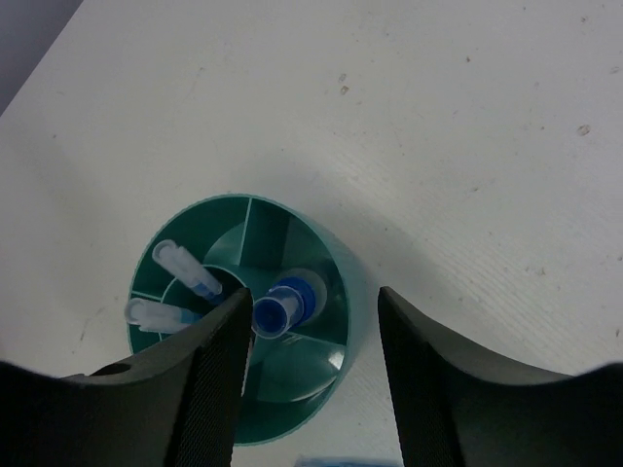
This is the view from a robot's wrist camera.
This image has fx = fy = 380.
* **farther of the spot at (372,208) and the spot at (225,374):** the spot at (372,208)
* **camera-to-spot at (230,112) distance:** 341 mm
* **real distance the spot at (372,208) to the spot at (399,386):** 212 mm
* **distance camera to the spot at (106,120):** 379 mm
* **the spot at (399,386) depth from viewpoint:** 100 mm
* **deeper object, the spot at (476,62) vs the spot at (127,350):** the spot at (127,350)
